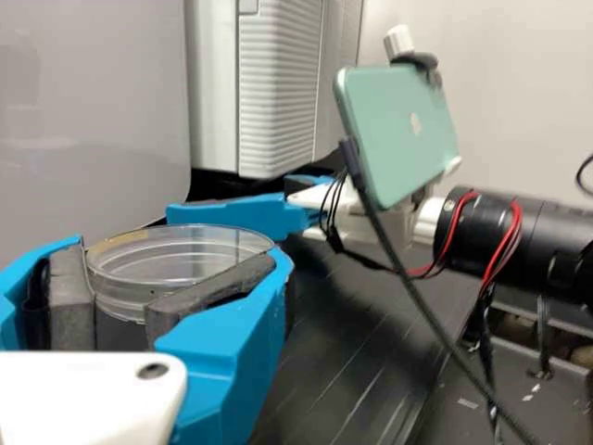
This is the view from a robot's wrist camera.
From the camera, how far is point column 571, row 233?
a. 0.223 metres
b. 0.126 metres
a. 0.223 metres
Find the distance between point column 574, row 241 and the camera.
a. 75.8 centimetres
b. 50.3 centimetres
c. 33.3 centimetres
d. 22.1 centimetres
d. 22.1 centimetres
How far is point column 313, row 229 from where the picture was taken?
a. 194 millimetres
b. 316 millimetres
b. 316 millimetres
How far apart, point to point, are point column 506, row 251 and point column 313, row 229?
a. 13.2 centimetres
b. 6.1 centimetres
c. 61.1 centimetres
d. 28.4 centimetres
a. 13.2 centimetres
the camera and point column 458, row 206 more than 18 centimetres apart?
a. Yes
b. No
a. Yes
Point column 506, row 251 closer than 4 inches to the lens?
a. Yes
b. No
b. No
